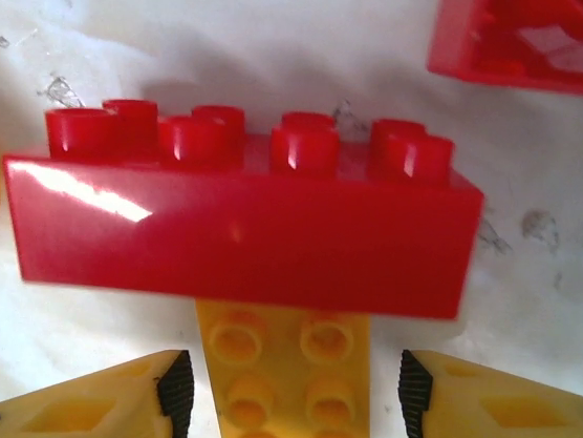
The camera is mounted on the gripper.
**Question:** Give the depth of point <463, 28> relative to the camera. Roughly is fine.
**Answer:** Around 5 cm.

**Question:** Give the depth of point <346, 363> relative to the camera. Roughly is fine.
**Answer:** Around 8 cm.

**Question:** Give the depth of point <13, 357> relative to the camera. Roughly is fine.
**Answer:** Around 11 cm.

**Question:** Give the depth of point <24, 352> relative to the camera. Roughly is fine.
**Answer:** Around 11 cm.

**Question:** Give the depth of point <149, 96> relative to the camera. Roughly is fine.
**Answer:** Around 8 cm.

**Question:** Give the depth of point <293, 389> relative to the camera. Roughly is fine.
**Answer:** Around 8 cm.

